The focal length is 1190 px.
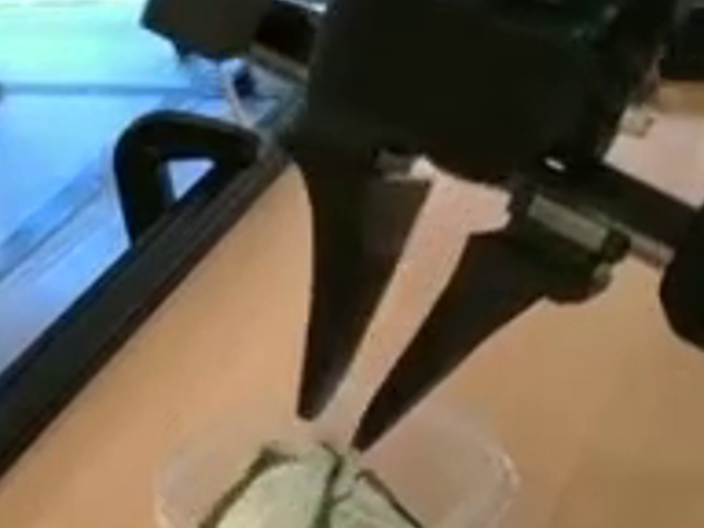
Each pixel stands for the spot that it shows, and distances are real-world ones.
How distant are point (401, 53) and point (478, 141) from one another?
0.02 m

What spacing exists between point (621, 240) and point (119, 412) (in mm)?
224

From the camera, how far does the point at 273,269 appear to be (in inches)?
20.98

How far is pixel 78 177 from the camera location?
8.822ft

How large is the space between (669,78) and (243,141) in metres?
0.23

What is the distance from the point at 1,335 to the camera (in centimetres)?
213.5

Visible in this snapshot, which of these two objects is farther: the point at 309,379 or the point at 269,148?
the point at 269,148

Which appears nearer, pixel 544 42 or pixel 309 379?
pixel 544 42

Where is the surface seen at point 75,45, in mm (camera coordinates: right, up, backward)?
(-806, 624, -3433)

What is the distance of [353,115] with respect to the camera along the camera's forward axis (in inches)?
10.15

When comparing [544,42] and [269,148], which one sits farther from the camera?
[269,148]

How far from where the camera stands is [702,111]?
0.63 m

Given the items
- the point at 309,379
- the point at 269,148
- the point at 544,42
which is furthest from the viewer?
the point at 269,148

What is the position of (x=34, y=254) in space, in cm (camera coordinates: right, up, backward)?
(-65.6, 1.9, -239.6)

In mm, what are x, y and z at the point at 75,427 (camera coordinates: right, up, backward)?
(-106, -62, -440)

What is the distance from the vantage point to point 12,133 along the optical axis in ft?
9.65

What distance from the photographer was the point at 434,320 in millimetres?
310

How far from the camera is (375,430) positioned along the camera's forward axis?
12.81 inches

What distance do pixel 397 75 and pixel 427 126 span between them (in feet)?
0.04

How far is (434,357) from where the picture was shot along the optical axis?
1.027 ft

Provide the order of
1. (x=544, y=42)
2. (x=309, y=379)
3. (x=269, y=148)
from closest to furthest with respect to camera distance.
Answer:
(x=544, y=42), (x=309, y=379), (x=269, y=148)

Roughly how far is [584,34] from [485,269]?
70 millimetres

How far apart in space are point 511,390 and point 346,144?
176 millimetres
